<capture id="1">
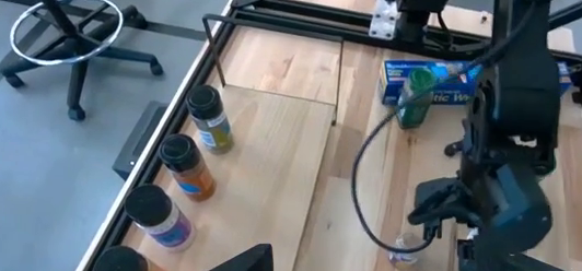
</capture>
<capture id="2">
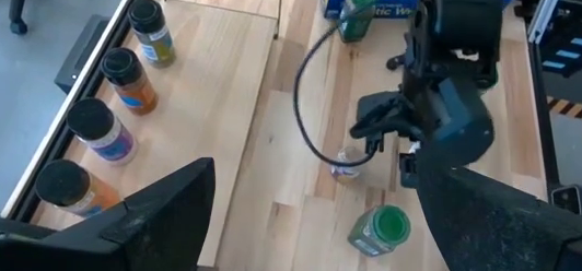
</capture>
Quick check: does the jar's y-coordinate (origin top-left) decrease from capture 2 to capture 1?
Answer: no
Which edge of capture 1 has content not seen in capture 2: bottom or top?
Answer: top
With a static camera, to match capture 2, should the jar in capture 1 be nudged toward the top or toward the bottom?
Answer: toward the top
